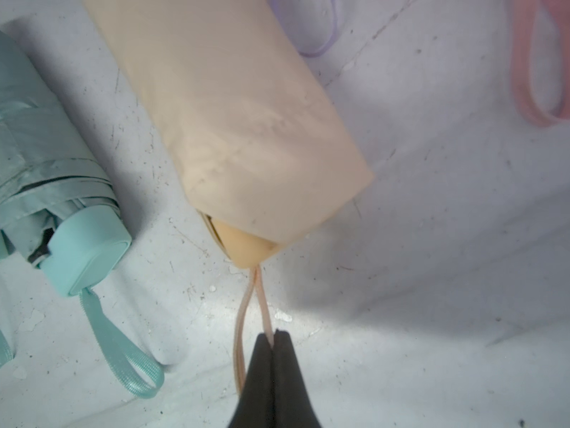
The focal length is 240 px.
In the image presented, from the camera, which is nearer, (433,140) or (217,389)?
(433,140)

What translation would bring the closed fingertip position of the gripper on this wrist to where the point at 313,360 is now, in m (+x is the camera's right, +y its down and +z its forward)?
(0.020, 0.025, 0.037)

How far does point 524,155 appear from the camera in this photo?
10.6cm

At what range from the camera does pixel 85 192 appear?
126 millimetres

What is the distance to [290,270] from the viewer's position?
0.131 meters

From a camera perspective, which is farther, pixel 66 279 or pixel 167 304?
pixel 167 304

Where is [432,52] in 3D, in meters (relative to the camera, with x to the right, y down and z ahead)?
(0.065, -0.066, 0.109)

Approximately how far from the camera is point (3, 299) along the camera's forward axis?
0.181 m

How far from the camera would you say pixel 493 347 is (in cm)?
11.5

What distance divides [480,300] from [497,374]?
0.107ft

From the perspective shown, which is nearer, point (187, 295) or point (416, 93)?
point (416, 93)

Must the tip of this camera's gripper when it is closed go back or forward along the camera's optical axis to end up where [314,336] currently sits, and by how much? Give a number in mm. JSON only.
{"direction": "forward", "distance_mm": 36}

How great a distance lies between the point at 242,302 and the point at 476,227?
4.71 inches

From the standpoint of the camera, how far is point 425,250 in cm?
11.7

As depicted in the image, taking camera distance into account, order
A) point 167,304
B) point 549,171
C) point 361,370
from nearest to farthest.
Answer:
1. point 549,171
2. point 361,370
3. point 167,304

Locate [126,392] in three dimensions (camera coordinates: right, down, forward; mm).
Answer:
(-111, 116, 162)

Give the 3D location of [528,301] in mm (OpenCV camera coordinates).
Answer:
(105, 35, 111)

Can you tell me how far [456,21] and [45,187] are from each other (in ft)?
0.686

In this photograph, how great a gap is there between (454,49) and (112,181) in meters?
0.195

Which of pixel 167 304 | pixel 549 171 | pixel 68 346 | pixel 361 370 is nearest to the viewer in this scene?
pixel 549 171

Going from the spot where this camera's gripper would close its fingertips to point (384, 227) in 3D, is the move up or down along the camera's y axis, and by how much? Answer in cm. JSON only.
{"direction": "up", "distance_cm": 4.4}

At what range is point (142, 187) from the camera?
5.71 inches

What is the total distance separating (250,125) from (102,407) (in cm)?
22.0

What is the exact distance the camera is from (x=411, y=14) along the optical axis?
109 millimetres

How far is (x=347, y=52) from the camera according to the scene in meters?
0.116

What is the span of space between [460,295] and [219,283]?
12.2cm

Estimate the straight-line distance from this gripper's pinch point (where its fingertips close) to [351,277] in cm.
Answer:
5.2
